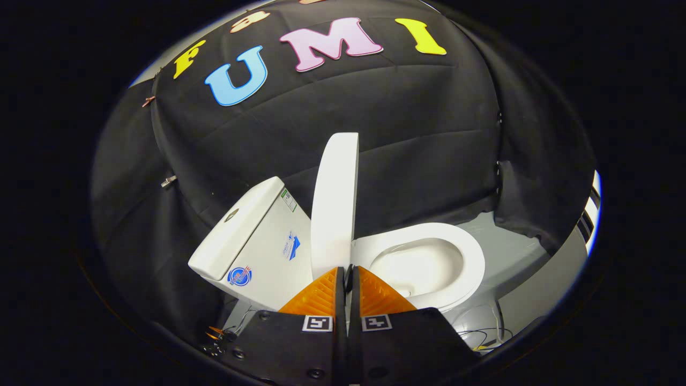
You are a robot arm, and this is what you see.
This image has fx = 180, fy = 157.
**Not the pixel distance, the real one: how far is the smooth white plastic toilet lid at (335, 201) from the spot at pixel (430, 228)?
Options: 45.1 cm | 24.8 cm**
45.1 cm

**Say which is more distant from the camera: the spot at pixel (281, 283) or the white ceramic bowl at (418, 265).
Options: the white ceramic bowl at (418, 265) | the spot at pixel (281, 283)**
the white ceramic bowl at (418, 265)

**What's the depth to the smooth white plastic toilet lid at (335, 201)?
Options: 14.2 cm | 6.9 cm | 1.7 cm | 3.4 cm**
14.2 cm

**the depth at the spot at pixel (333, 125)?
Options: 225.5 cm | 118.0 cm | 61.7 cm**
61.7 cm

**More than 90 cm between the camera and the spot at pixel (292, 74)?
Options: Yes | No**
No

